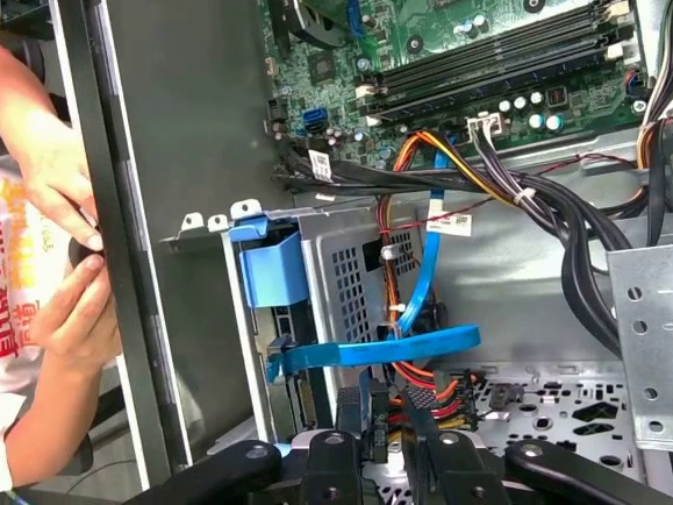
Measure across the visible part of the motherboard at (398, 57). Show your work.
True size: about 25.0 cm
Opposite edges: (266, 57), (642, 57)
Size in pixels = 642 - 266 = 376 px
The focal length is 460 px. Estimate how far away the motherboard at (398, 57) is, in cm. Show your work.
Depth = focal length * true size / size in pixels = 460 * 25.0 / 376 = 30.6 cm
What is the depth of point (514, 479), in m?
0.108
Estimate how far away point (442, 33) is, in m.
0.294
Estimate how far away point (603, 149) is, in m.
0.265
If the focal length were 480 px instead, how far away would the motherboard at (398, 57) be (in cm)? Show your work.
Depth = focal length * true size / size in pixels = 480 * 25.0 / 376 = 31.9 cm
